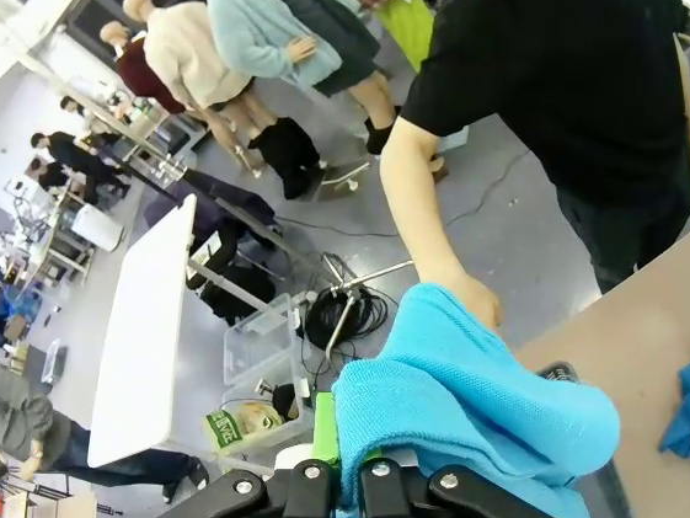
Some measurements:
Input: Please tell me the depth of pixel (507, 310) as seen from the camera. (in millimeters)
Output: Roughly 1713 millimeters.
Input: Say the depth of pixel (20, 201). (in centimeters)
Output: Roughly 560.4 centimeters.
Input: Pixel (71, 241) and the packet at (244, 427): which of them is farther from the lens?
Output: Pixel (71, 241).
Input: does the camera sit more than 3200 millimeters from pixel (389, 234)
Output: No.
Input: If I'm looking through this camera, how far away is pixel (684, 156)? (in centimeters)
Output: Roughly 71.4 centimeters.
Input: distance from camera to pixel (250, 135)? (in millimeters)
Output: Roughly 2878 millimeters.
